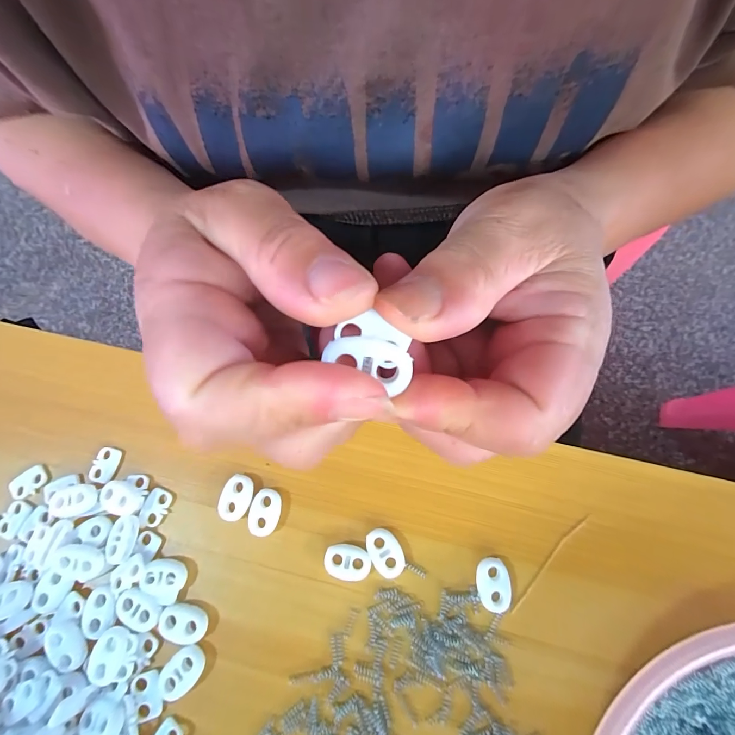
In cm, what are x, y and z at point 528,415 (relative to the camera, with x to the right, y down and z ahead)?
(3.8, 1.1, 8.6)

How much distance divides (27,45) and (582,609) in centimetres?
33.0

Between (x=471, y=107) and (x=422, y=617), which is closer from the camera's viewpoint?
(x=471, y=107)

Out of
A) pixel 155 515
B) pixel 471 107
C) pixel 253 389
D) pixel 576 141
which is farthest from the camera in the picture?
pixel 155 515

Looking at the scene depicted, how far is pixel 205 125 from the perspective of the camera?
0.509ft

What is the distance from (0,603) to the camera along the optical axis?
172mm

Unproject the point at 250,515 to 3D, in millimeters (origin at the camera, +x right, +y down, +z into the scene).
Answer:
(-59, 75, 185)

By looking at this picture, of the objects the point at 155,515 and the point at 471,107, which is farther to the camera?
the point at 155,515

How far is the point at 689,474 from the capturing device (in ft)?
0.62

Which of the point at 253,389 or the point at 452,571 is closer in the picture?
the point at 253,389

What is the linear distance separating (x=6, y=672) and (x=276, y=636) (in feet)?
0.39

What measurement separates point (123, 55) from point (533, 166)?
6.95 inches

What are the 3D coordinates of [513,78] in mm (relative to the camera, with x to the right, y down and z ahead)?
(53, -106, 134)

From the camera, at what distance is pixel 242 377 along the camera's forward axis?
0.252 feet

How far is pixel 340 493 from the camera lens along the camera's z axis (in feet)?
0.63

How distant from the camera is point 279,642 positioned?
0.561 ft

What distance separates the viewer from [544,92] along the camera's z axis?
13.9 cm

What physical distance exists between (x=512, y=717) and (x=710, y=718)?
0.07m

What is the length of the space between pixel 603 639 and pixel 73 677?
0.24 metres

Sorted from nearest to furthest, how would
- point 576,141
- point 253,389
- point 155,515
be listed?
point 253,389
point 576,141
point 155,515

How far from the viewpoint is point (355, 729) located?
158 millimetres

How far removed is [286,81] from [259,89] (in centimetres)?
1.1

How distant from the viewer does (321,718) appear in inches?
6.31
